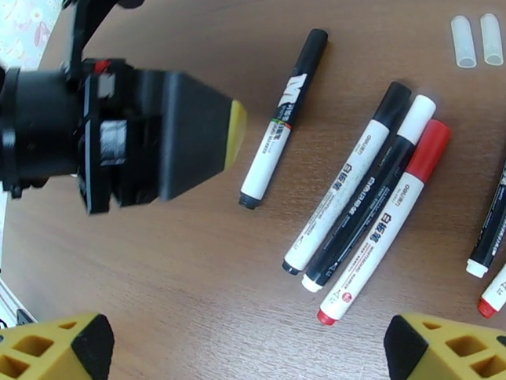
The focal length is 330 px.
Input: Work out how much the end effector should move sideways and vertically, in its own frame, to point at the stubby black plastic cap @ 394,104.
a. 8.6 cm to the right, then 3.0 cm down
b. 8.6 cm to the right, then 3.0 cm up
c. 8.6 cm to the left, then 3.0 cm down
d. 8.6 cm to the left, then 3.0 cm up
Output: b. 8.6 cm to the right, then 3.0 cm up
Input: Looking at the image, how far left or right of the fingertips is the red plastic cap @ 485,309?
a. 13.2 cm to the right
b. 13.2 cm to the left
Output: a. 13.2 cm to the right
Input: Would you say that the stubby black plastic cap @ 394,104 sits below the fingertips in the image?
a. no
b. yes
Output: a. no
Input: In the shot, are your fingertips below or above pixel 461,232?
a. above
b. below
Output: b. below
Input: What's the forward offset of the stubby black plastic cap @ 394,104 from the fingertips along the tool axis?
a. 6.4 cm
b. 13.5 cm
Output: b. 13.5 cm
